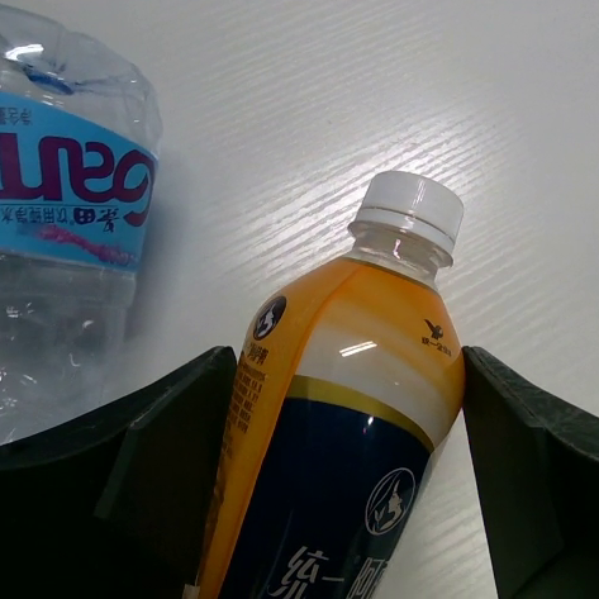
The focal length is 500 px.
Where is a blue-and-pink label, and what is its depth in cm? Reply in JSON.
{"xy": [53, 186], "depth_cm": 12.4}
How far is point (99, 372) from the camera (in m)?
0.17
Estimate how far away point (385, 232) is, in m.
0.13
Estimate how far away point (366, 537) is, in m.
0.11
